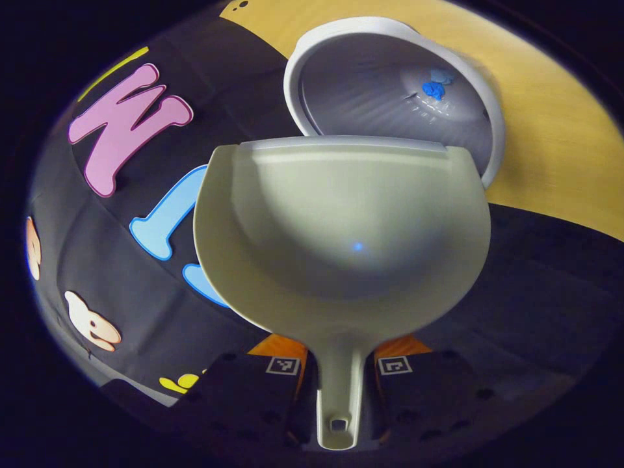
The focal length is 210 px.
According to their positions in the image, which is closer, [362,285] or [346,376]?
[346,376]

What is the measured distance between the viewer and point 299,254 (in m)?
0.156

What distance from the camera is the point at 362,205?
0.473 feet

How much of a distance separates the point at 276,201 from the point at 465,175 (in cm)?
14.6

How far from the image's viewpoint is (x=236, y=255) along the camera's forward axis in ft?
0.475

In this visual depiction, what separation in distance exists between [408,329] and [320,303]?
62 millimetres

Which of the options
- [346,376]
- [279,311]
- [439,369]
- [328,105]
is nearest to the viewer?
[439,369]

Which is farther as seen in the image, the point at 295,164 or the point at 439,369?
the point at 295,164

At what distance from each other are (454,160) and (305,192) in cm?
12.0

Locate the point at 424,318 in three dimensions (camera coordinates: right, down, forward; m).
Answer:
(0.061, 0.054, 0.094)

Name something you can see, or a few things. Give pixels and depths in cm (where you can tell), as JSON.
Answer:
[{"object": "pale dustpan", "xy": [344, 227], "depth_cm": 15.0}, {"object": "wooden desktop", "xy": [558, 149]}, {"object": "white garbage bin", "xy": [393, 91]}, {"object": "black cloth wall", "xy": [117, 214]}]

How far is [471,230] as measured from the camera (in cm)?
11.1

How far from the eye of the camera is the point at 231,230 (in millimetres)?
151

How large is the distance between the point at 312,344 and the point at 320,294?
0.163 ft

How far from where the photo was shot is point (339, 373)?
8.6cm

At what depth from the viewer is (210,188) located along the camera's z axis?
0.474ft

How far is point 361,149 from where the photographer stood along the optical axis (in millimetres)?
134

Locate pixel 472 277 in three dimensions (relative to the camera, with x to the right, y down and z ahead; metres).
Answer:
(0.094, 0.030, 0.093)
